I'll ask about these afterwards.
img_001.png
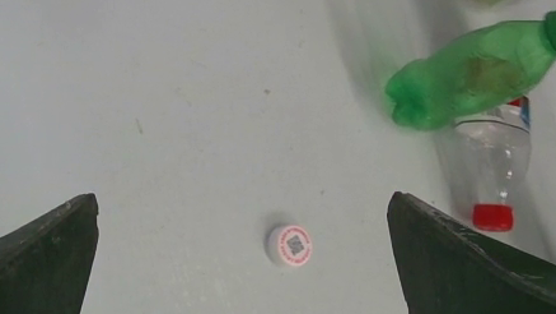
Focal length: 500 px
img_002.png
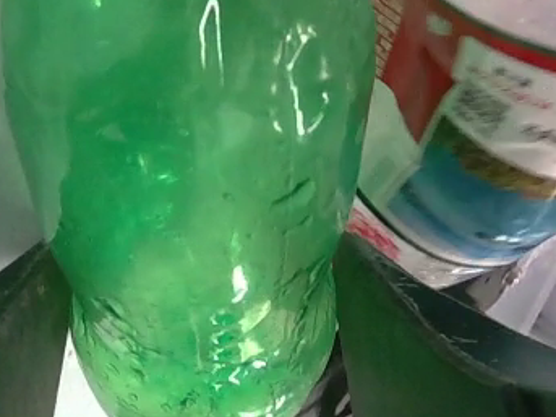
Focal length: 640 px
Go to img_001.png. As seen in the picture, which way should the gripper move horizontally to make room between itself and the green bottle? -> left
